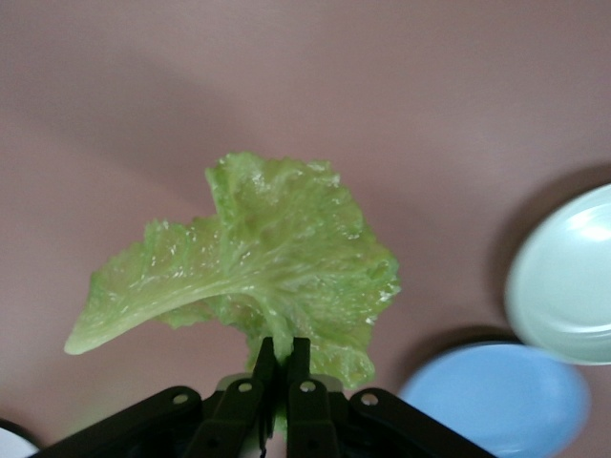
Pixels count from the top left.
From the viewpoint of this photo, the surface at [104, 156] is 34.8 cm away.
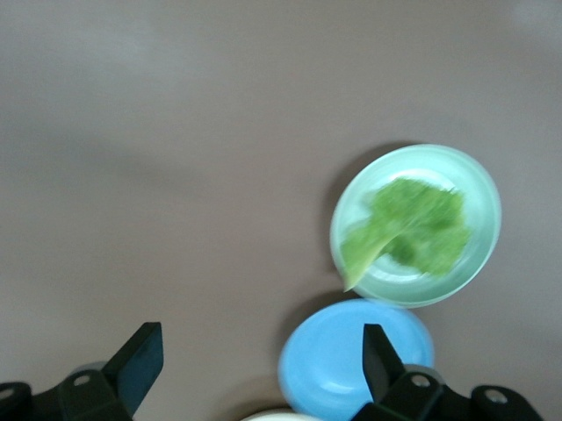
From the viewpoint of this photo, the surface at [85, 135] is 38.7 cm away.
